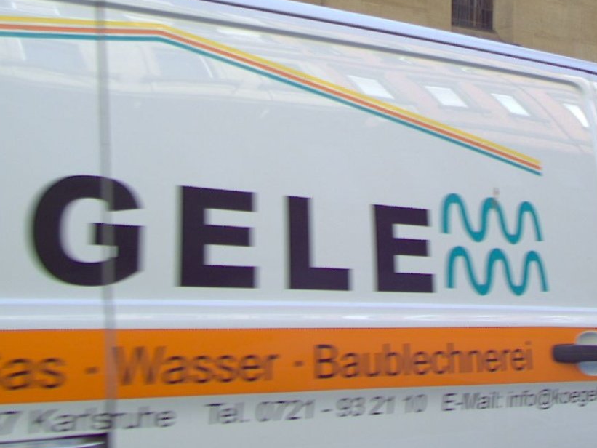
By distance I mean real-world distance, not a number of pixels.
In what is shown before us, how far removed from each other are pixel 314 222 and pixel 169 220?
28cm

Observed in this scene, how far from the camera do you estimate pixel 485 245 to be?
5.16 ft

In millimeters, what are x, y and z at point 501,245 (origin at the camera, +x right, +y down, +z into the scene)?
(394, 40, 1349)

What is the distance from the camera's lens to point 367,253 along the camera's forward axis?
4.63 feet

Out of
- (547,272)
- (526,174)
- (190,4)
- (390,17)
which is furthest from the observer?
(547,272)

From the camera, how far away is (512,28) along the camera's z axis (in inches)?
64.1

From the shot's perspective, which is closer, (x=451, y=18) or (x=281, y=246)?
(x=281, y=246)

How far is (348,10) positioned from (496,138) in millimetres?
394

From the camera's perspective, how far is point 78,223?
3.92 ft

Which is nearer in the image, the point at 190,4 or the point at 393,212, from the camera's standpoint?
the point at 190,4

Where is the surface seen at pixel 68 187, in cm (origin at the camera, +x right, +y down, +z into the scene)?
(-36, -6, 119)

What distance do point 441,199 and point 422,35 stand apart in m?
0.34

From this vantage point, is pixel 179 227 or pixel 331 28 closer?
pixel 179 227

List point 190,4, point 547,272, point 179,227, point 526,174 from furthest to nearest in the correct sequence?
point 547,272
point 526,174
point 179,227
point 190,4

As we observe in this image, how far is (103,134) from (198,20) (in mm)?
287

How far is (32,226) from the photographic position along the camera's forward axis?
1.16 m

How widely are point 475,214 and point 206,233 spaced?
511 mm

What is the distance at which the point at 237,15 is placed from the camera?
125 cm

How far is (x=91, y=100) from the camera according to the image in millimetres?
1288

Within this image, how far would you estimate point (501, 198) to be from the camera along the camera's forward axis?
1401 mm

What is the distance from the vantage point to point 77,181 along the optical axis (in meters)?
1.27

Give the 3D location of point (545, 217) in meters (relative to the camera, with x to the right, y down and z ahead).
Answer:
(0.54, -0.01, 1.52)

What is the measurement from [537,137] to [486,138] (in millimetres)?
251
